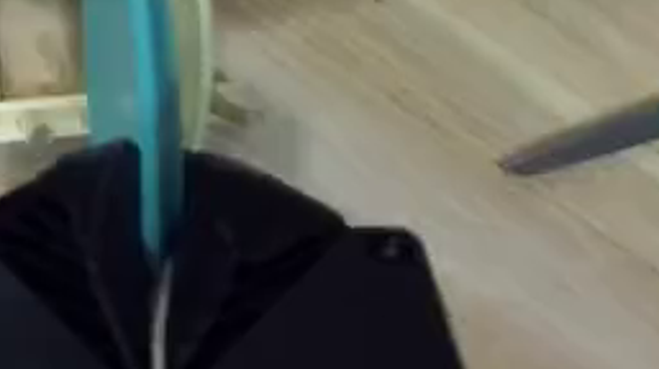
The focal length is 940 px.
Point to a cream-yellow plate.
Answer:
(191, 8)

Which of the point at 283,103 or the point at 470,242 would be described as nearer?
the point at 283,103

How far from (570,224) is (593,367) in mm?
71

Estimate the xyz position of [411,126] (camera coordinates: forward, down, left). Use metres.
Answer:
(0.428, -0.026, -0.035)

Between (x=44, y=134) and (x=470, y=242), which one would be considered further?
(x=470, y=242)

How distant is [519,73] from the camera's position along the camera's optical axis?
444mm

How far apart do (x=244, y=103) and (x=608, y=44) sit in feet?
0.578

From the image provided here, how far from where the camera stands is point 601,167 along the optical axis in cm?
46.8

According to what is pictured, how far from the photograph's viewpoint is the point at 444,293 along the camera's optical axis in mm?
448

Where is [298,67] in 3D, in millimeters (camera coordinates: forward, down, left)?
(404, -50, 14)

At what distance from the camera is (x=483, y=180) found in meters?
0.446

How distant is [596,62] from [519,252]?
94 millimetres

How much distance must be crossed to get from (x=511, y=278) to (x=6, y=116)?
0.243 meters

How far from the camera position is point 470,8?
43.0cm

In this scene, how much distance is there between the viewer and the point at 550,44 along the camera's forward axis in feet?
1.469

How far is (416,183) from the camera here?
434 mm

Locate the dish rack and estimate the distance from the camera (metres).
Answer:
[11, 47], 0.355 metres

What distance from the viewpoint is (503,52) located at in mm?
440
